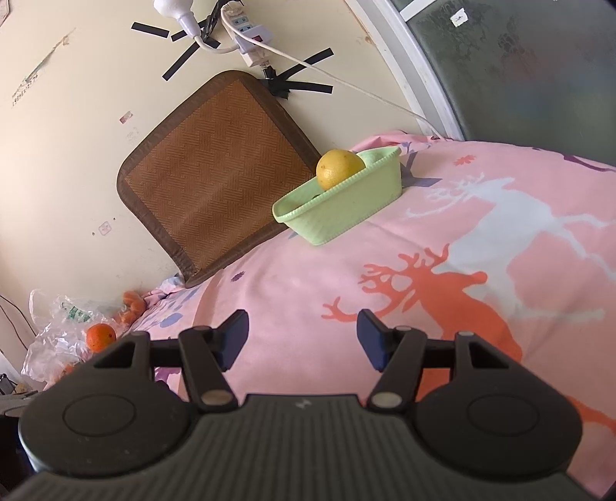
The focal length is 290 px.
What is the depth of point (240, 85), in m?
0.496
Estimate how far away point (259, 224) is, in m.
0.578
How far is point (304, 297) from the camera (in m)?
0.252
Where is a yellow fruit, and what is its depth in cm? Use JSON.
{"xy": [337, 166], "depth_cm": 33.6}
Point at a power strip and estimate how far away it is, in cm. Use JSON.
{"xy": [238, 18], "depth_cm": 42.6}
